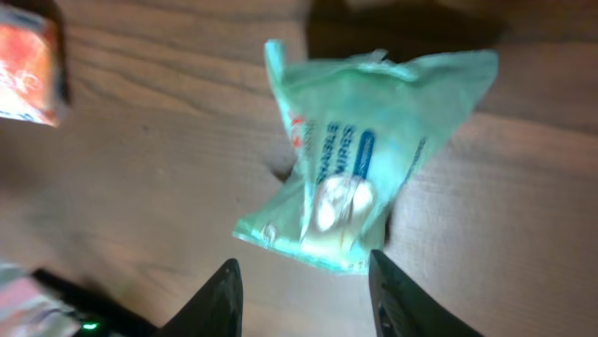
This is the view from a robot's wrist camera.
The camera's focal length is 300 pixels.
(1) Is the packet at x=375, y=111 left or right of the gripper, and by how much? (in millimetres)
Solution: 28 millimetres right
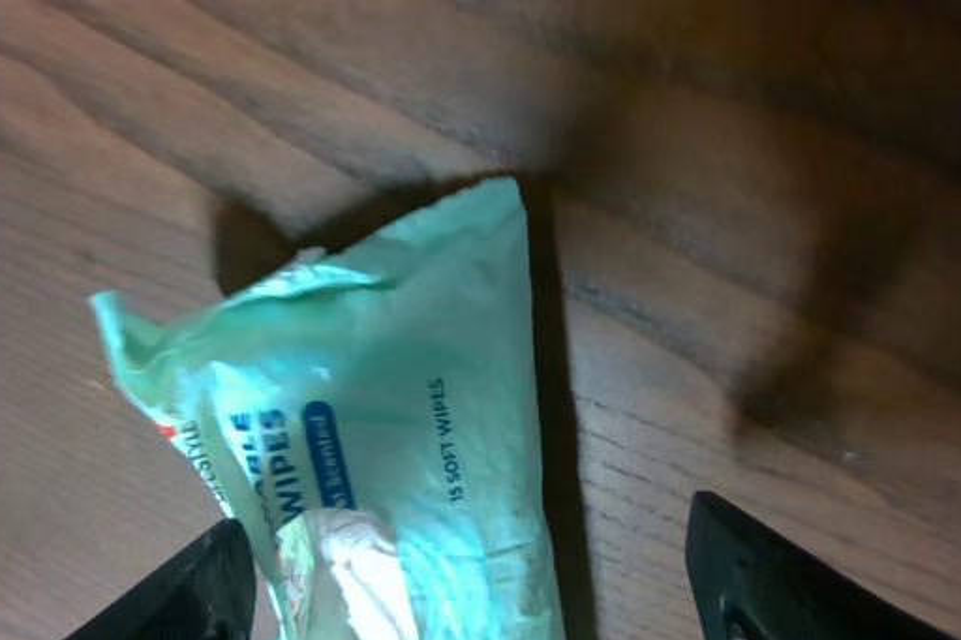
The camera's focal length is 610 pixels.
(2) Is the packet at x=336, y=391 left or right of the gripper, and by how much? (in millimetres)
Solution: 17 millimetres left
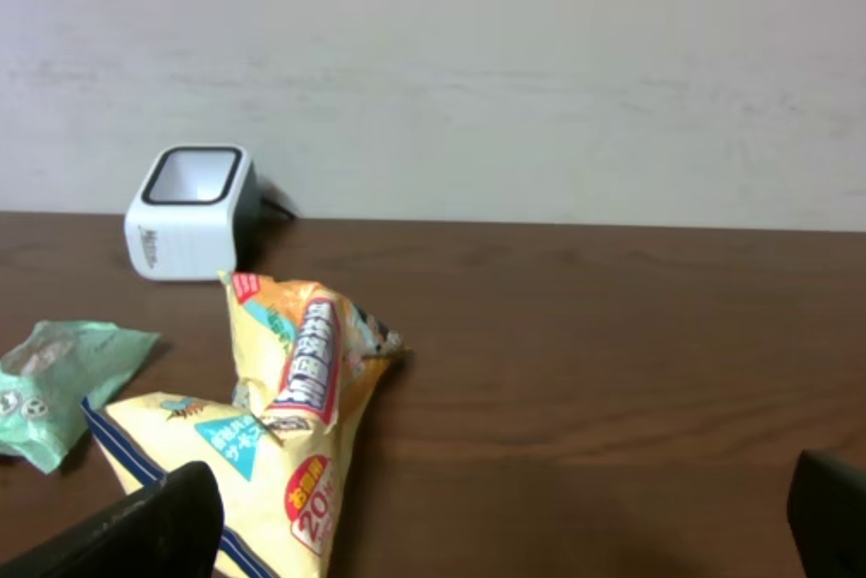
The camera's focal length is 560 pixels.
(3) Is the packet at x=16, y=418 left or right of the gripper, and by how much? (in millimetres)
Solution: 251 millimetres left
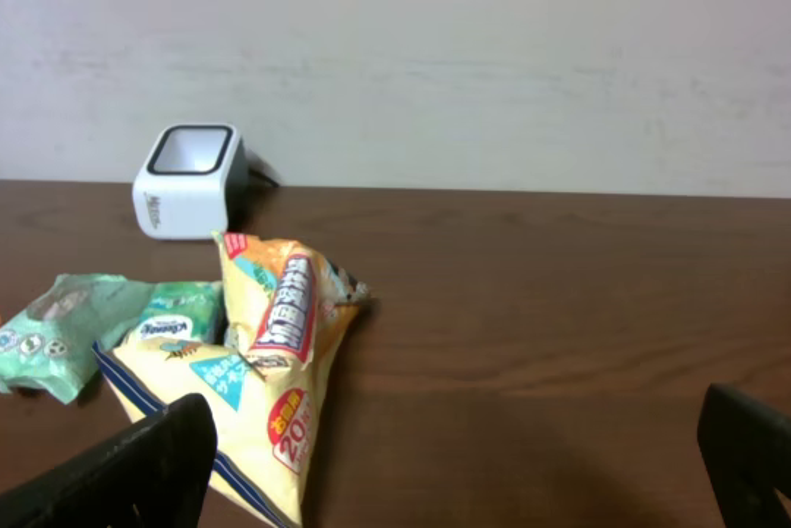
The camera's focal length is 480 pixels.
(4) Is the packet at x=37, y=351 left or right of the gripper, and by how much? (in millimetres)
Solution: 254 millimetres left
